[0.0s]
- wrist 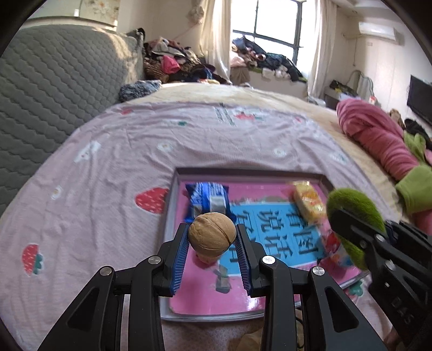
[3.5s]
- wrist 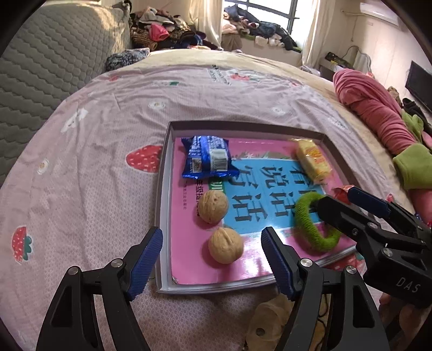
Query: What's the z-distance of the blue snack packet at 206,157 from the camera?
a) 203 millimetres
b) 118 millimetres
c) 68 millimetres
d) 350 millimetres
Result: a) 203 millimetres
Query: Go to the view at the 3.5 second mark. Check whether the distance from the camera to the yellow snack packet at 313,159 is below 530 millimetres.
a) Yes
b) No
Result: a) Yes
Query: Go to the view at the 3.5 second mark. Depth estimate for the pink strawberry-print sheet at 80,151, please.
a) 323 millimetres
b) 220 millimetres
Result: b) 220 millimetres
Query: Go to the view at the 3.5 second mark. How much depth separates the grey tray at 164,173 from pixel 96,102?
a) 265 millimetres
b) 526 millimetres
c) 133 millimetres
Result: c) 133 millimetres
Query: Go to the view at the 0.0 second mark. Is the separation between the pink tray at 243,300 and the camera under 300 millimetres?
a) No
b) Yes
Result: b) Yes
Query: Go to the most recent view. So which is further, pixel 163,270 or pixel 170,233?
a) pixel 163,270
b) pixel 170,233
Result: b) pixel 170,233
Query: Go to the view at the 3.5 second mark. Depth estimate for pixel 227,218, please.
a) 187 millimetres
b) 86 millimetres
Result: a) 187 millimetres
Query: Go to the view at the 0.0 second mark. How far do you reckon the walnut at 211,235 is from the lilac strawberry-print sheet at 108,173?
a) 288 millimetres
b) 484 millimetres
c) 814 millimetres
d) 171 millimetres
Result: a) 288 millimetres
